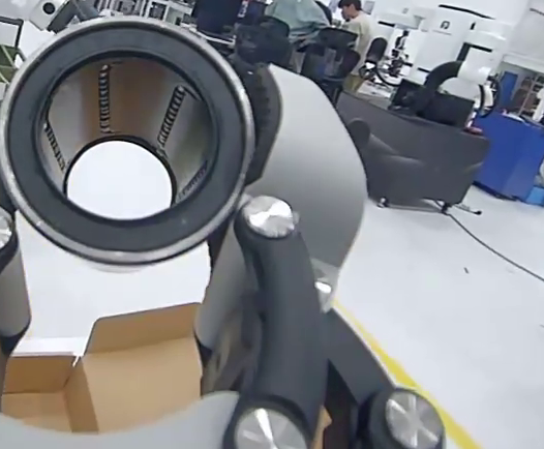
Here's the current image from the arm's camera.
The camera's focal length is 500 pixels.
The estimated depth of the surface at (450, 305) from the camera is 9.8ft.
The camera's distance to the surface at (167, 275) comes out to 7.1ft.
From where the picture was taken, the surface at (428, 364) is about 8.0ft away.
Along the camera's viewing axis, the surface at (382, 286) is 9.4ft out.
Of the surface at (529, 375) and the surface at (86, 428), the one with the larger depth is the surface at (529, 375).
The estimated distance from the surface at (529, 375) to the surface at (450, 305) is 1.4ft.
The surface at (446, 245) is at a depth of 12.3ft.
